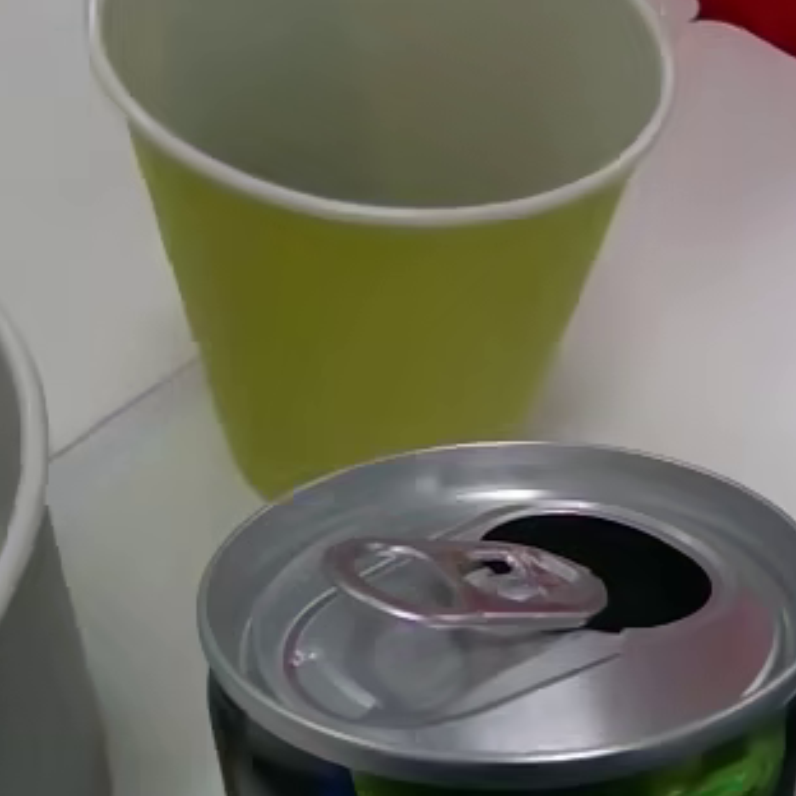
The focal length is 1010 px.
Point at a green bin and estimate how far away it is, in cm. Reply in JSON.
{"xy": [371, 159], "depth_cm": 48.9}
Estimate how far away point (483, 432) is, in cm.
43.7
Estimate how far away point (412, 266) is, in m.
0.32
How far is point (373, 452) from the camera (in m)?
0.43
